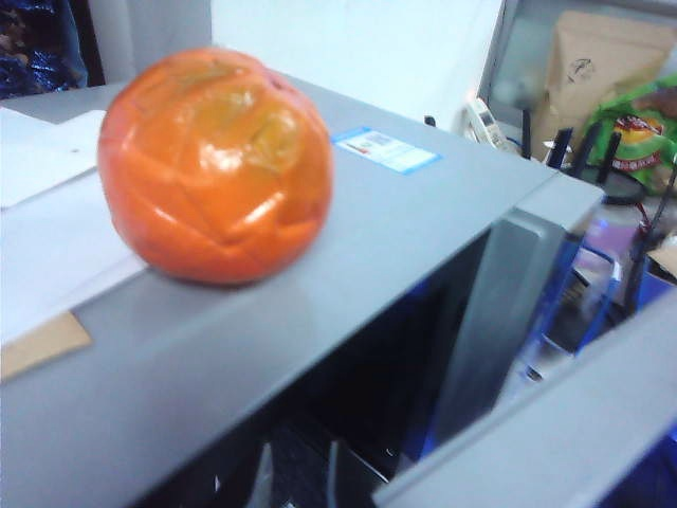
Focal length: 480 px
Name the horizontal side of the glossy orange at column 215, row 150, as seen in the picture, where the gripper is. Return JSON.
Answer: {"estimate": "right"}
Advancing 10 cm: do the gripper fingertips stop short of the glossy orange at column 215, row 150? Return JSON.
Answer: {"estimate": false}
